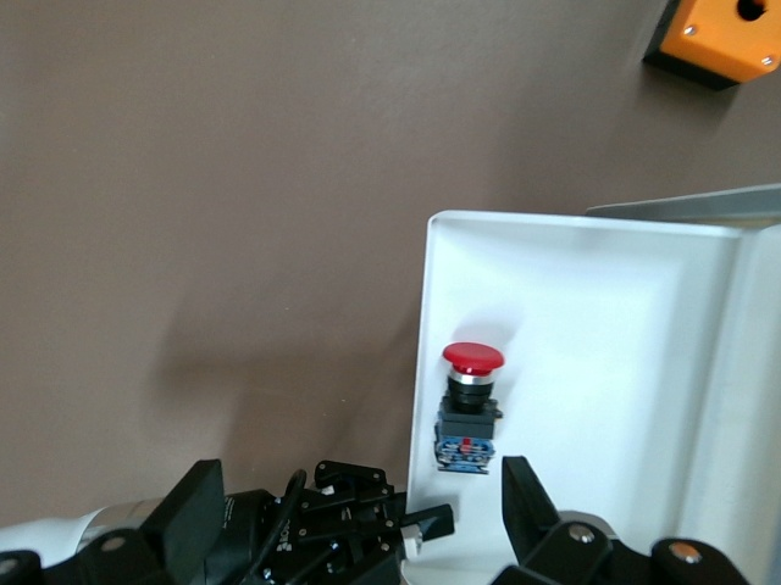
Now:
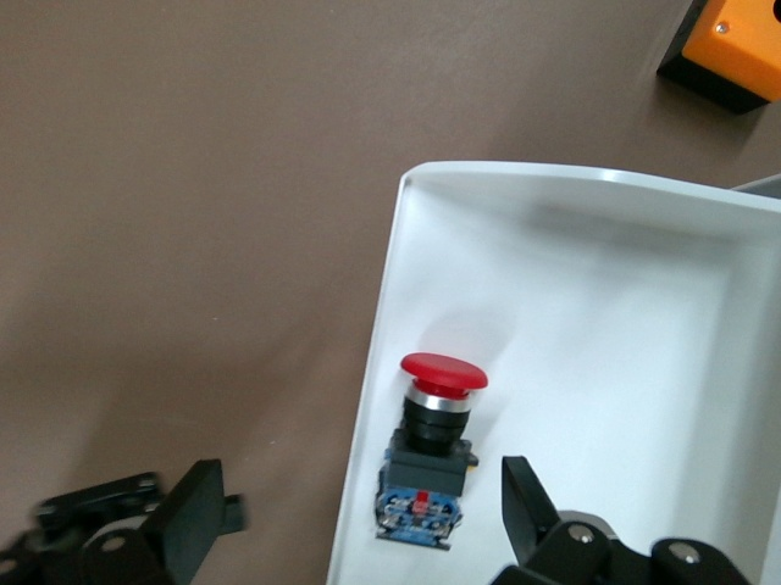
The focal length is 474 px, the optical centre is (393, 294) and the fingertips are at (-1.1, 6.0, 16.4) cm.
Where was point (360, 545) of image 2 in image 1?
[427, 476]
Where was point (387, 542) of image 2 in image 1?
[446, 473]
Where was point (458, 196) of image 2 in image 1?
[475, 224]
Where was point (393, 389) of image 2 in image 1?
[438, 368]
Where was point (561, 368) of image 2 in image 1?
[558, 343]
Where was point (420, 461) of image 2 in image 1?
[462, 418]
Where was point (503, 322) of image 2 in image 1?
[513, 315]
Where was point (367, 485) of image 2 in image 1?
[427, 436]
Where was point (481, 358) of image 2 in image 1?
[499, 342]
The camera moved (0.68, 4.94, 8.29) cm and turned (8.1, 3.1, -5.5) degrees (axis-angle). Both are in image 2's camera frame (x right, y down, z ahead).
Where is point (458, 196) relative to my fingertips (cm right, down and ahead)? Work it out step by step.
In image 1: (475, 224)
Lens distortion: small
Without the rotation = (475, 224) rotated by (-8.1, -3.1, 5.5) degrees = (451, 299)
Parallax in y = 299 - 196 = 103 px
Pixels from centre = 299 - 294 = 5 px
Depth = (focal length · move down - pixels from centre · move ahead) / parallax = (474 · 4.94 - 5 · 8.29) / 103 = (2341.56 - 41.45) / 103 = 2300.11 / 103 = 22.3 cm
Right of the camera = (x - centre x) · depth / focal length = (458 - 393) · 22.3 / 474 = 3.1 cm
Down from the camera = (y - centre y) · depth / focal length = (196 - 294) · 22.3 / 474 = -4.6 cm
Offset = (right, down, depth) - fingertips = (3.1, -4.6, 22.3) - (-1.1, 6.0, 16.4) = (4.2, -10.6, 5.9) cm
Would the fingertips close on that exact spot? no
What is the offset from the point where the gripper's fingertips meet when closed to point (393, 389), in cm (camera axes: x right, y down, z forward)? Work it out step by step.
In image 1: (438, 368)
Lens distortion: small
Without the rotation = (438, 368) rotated by (-8.1, -3.1, 5.5) degrees = (403, 441)
Parallax in y = 441 - 389 = 52 px
Pixels from centre = 441 - 294 = 147 px
Depth = (focal length · move down - pixels from centre · move ahead) / parallax = (474 · 4.94 - 147 · 8.29) / 52 = (2341.56 - 1218.63) / 52 = 1122.93 / 52 = 21.6 cm
Right of the camera = (x - centre x) · depth / focal length = (393 - 393) · 21.6 / 474 = 0.0 cm
Down from the camera = (y - centre y) · depth / focal length = (389 - 294) · 21.6 / 474 = 4.3 cm
Offset = (right, down, depth) - fingertips = (0.0, 4.3, 21.6) - (-1.1, 6.0, 16.4) = (1.1, -1.7, 5.2) cm
Would the fingertips close on that exact spot? no
